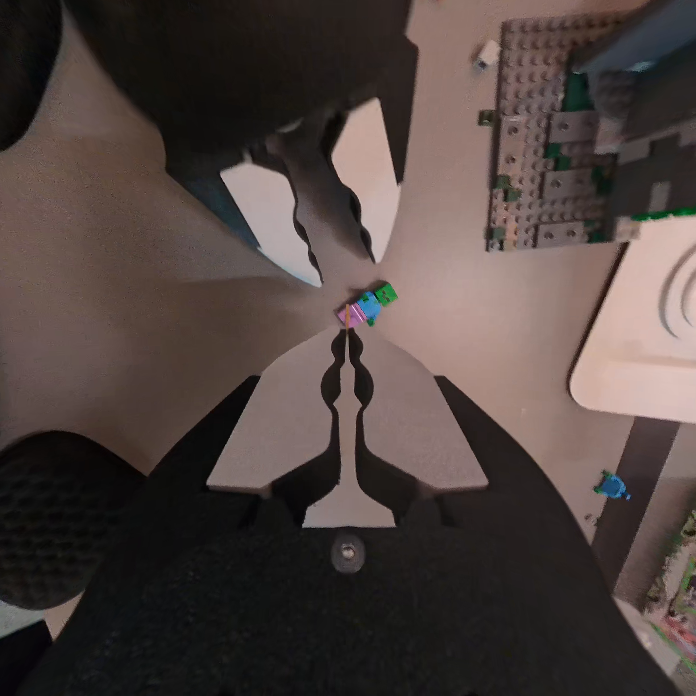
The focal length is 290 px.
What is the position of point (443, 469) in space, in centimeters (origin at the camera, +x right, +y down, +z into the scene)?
(2.2, 2.8, 6.7)

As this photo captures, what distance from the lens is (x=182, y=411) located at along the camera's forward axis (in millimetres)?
236

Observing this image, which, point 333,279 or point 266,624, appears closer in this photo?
point 266,624

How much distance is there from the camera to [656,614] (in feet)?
1.08

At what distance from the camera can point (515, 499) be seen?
0.06 metres

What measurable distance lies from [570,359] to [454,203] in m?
0.16

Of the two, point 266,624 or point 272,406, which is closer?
point 266,624

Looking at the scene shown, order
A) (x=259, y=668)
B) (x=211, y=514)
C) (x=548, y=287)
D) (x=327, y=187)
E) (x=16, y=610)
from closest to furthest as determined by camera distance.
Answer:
(x=259, y=668) → (x=211, y=514) → (x=327, y=187) → (x=548, y=287) → (x=16, y=610)

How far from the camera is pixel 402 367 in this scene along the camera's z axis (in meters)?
0.10

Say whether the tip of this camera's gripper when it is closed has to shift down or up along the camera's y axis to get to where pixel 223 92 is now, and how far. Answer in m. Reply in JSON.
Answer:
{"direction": "up", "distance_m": 0.059}

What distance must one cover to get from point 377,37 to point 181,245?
6.83 inches

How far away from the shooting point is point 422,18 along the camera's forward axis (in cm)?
16.9

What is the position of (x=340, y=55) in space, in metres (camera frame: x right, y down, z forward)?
(-0.002, -0.075, 0.075)

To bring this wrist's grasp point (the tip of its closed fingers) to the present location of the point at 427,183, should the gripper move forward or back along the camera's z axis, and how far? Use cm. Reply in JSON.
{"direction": "forward", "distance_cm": 5.1}

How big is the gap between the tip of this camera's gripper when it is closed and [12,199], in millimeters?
232

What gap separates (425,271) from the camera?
21.3 cm

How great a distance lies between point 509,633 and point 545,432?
0.27 metres

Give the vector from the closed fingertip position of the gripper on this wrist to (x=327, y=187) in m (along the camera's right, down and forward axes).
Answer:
(-0.014, -0.098, 0.049)

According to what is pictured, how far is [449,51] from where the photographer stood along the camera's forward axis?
174 millimetres

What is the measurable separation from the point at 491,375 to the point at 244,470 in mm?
227

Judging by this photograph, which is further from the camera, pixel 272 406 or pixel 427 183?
pixel 427 183

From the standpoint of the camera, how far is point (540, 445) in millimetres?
267

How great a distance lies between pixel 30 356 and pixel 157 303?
10.4 centimetres

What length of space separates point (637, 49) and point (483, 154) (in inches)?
3.17

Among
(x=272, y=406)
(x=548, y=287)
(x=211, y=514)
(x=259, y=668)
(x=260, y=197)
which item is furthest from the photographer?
(x=548, y=287)

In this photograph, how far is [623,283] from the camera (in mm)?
220

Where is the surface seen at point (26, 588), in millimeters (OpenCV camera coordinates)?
(-283, 211, 257)
